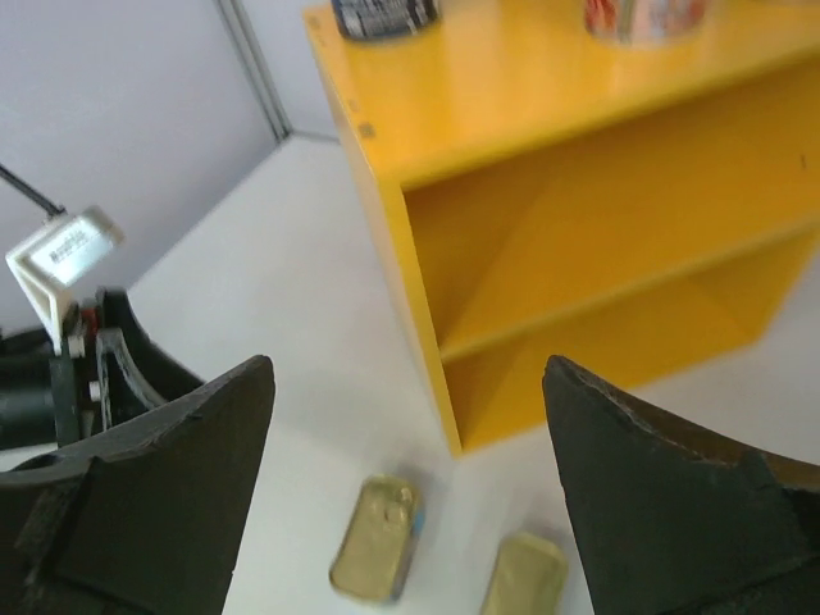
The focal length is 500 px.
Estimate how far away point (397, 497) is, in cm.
43.9
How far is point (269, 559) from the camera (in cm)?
47.1
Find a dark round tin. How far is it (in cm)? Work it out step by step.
Position in the image: (365, 19)
Edges: (337, 20), (434, 20)
Apparent size = 434 − 337 = 97 px
Real size ≈ 6.3 cm
Depth = focal length × real size / apparent size = 500 × 6.3 / 97 = 32.5 cm
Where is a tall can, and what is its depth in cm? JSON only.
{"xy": [616, 19], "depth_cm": 26.5}
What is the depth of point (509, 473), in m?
0.485
